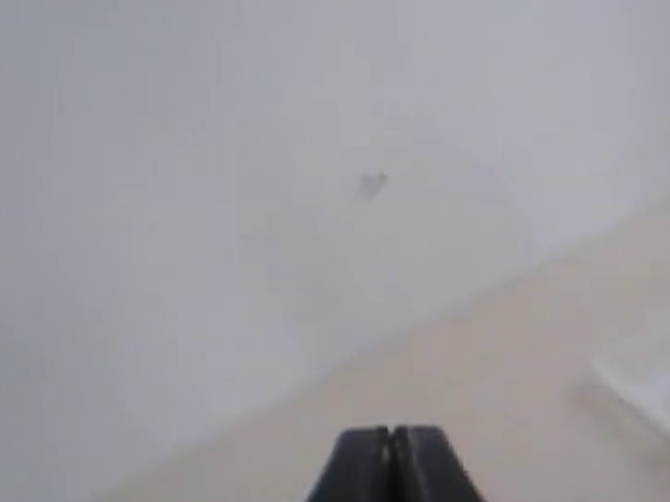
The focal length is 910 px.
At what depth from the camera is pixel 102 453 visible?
2.254 feet

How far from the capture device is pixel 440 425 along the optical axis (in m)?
0.584

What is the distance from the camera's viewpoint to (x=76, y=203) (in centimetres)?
63.3

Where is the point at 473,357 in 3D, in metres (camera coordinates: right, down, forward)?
(0.099, 0.076, 0.644)

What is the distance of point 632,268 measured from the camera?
2.177ft

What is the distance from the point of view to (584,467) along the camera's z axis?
0.486 m

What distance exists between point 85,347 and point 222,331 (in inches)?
3.80

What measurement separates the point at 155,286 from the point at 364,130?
189 mm

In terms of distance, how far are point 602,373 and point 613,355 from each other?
20 millimetres

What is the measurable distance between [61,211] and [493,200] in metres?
0.316

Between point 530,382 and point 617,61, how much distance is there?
27.0cm

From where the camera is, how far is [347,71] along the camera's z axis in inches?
25.53

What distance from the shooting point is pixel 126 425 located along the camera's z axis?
686mm

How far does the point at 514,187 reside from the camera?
2.293 ft

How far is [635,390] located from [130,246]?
354mm

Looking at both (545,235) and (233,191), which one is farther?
(545,235)

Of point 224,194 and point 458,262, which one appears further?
point 458,262

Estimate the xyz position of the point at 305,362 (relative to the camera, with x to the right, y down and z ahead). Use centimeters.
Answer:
(-2.3, 8.6, 70.2)

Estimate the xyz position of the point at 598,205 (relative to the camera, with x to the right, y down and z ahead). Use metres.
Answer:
(0.211, -0.036, 0.719)

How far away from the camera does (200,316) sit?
26.55 inches
